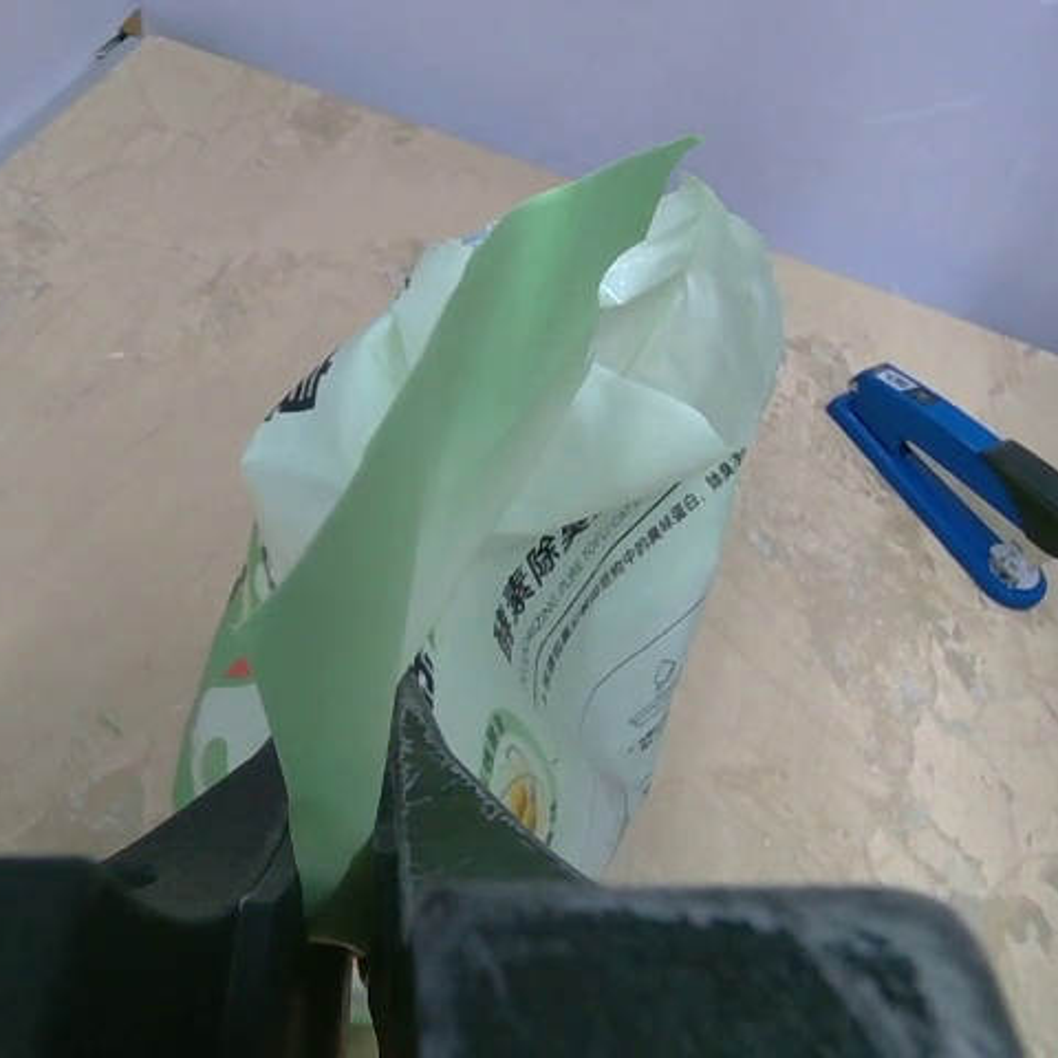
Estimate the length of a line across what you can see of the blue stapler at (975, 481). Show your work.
Real size ≈ 13.5 cm
Edges: (864, 370), (1048, 554)
Apparent size = √((1048 - 864)² + (554 - 370)²) = 260 px
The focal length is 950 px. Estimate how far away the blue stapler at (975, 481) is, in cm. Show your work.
Distance from the camera = focal length × real size / apparent size = 950 × 13.5 / 260 = 49.3 cm
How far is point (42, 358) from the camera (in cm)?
49.7
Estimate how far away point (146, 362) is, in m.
0.506
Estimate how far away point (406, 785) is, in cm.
9.7
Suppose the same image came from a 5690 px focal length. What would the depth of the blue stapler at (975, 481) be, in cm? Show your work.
Distance from the camera = focal length × real size / apparent size = 5690 × 13.5 / 260 = 295.4 cm
